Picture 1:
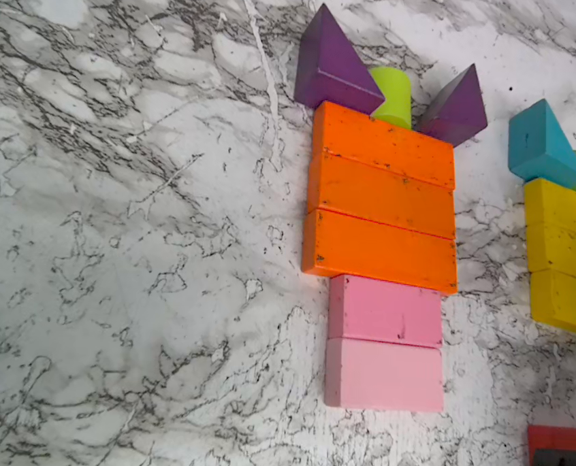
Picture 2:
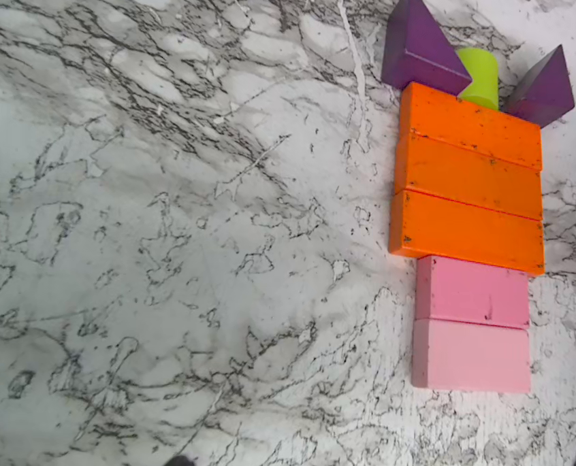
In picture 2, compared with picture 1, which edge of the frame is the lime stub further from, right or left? left
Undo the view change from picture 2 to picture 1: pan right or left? left
